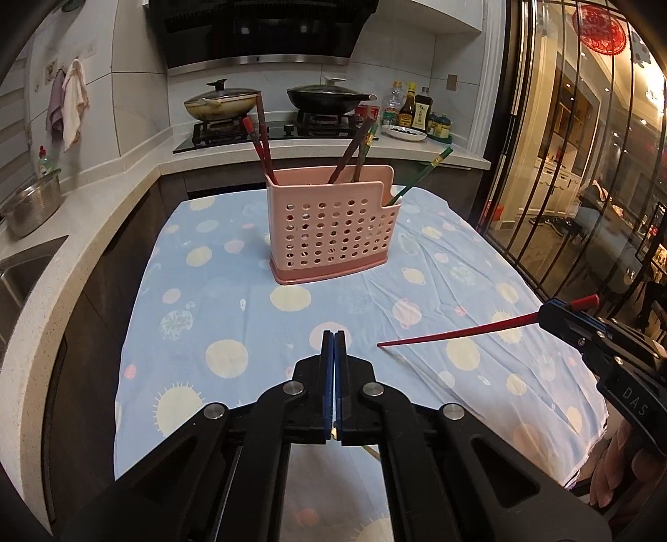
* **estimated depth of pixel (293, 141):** 780mm
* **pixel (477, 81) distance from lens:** 835mm
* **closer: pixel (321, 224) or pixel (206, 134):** pixel (321, 224)
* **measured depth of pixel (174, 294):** 318mm
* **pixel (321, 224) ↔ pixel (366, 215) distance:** 63mm
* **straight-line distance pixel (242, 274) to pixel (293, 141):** 605mm
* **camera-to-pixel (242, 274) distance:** 365mm
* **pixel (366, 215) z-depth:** 335mm
